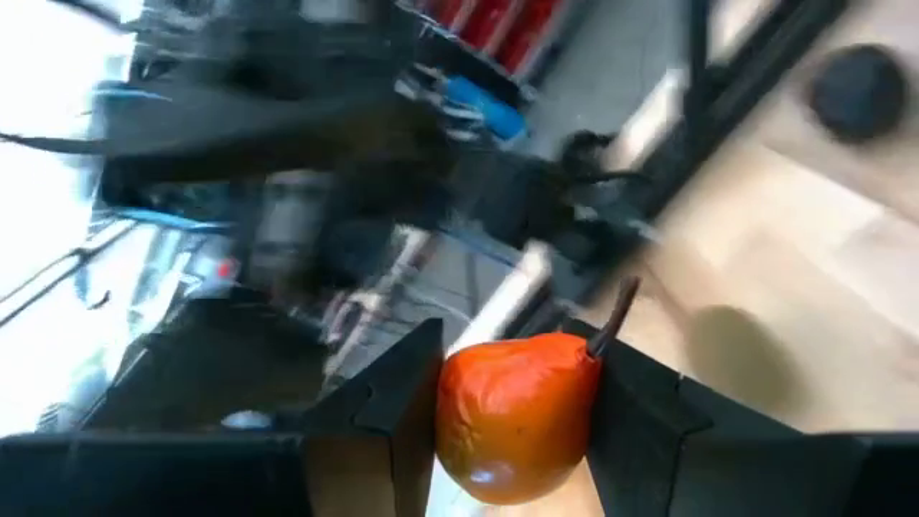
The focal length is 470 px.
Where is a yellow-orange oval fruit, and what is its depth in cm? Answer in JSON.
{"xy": [519, 385], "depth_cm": 8.5}
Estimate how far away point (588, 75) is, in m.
3.117
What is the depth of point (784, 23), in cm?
39.5
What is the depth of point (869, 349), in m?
0.244
